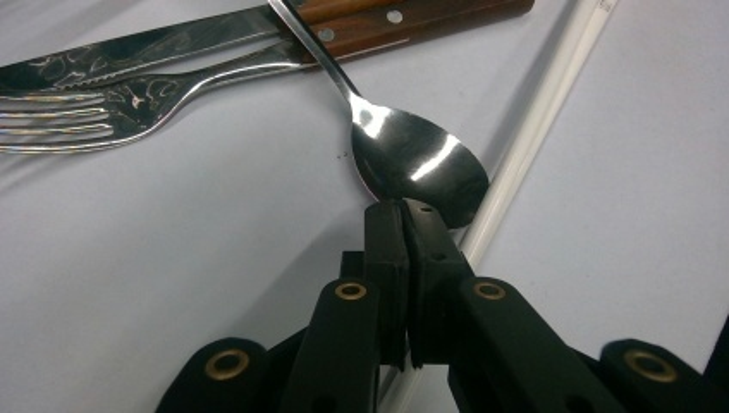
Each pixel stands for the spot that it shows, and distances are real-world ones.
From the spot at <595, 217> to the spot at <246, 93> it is 12.4 centimeters.
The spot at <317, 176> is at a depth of 11.8 centimeters.
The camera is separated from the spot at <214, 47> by 12.8 centimeters.
